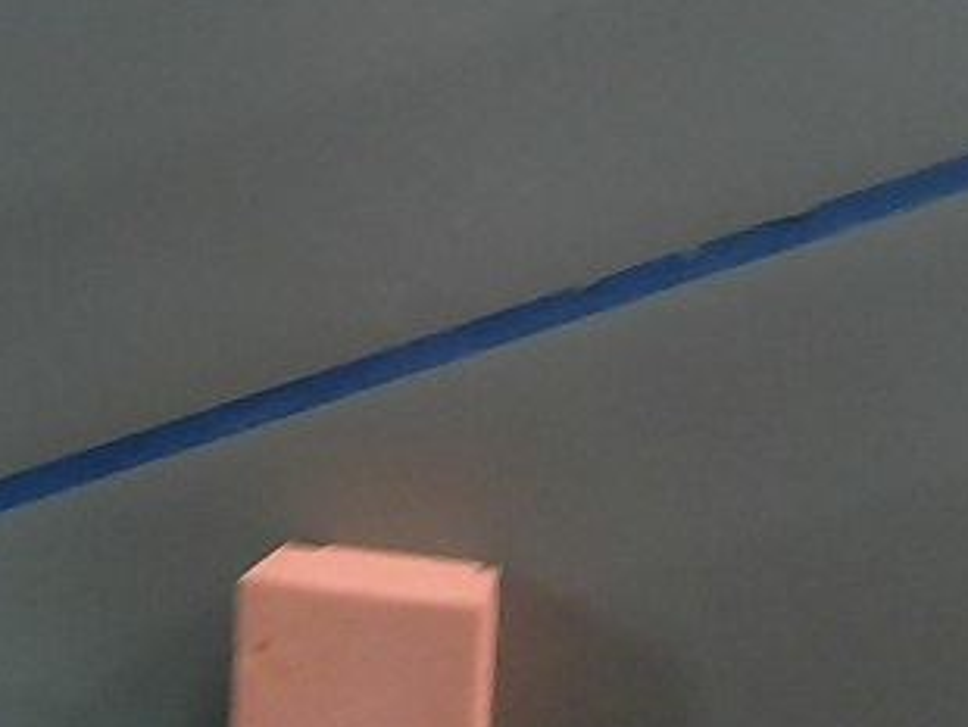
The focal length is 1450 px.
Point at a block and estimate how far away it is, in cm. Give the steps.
Pixel: (363, 647)
Edges: (231, 678), (492, 695)
Apparent size = √((492 − 231)² + (695 − 678)²) = 262 px
Real size ≈ 6.7 cm
Depth = focal length × real size ÷ apparent size = 1450 × 6.7 ÷ 262 = 37.1 cm
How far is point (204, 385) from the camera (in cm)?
42.8
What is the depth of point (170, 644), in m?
0.430
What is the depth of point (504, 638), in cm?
42.2
